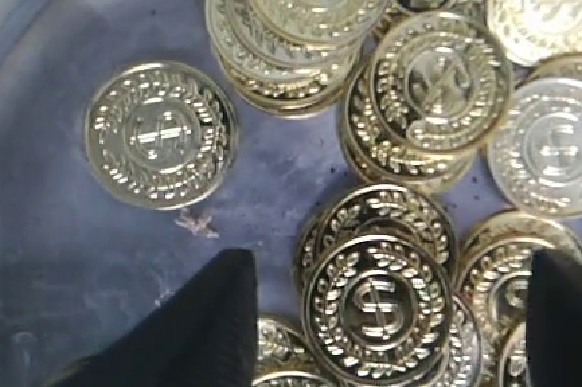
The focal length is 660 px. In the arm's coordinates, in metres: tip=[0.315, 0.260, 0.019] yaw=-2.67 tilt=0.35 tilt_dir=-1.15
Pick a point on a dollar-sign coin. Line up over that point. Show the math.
Dollar-sign coin: at (379, 309)
Going straight down, the gripper lands at: (390, 257)
Offset right in the picture: about -0.002 m
Offset up in the picture: about -0.011 m
Picture right, in the arm's axes = (cos(yaw), sin(yaw)) = (cos(-2.67), sin(-2.67)) = (-0.891, -0.454)
Picture up, in the arm's axes = (-sin(yaw), cos(yaw)) = (0.454, -0.891)
Move = offset right * picture right + offset up * picture up = -0.002 * (-0.891, -0.454) + (-0.011) * (0.454, -0.891) = (-0.003, 0.011) m
Target = tip + move = (0.315, 0.260) + (-0.003, 0.011) = (0.312, 0.271) m
Length of the move = sqrt((-0.003)^2 + 0.011^2) = 0.011 m
Already lined up (within 0.02 m)? 0.011 < 0.02, so yes
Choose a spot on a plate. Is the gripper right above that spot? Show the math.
Plate: at (55, 221)
Going straight down, the gripper lands at: (390, 257)
Offset right in the picture: about -0.076 m
Offset up in the picture: about 0.007 m
Picture right, in the arm's axes = (cos(yaw), sin(yaw)) = (cos(-2.67), sin(-2.67)) = (-0.891, -0.454)
Picture up, in the arm's axes = (-sin(yaw), cos(yaw)) = (0.454, -0.891)
Move = offset right * picture right + offset up * picture up = -0.076 * (-0.891, -0.454) + 0.007 * (0.454, -0.891) = (0.071, 0.028) m
Target = tip + move = (0.315, 0.260) + (0.071, 0.028) = (0.386, 0.288) m
Length of the move = sqrt(0.071^2 + 0.028^2) = 0.076 m
Lined up (within 0.02 m)? 0.076 >= 0.02, so no
